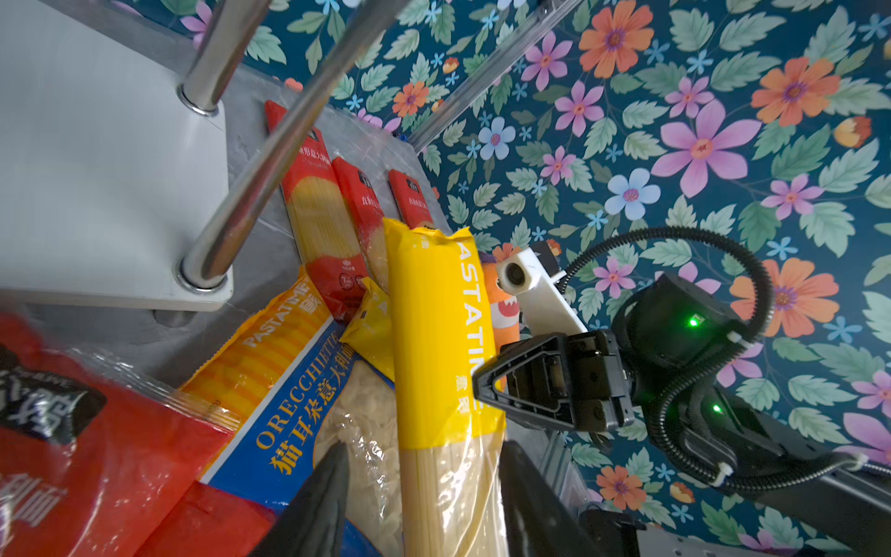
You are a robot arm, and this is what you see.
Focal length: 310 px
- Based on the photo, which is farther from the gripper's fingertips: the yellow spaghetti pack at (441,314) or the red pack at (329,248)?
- The red pack.
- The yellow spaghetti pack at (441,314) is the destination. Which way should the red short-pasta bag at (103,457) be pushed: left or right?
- Right.
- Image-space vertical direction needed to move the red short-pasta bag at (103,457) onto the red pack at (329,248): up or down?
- Up.
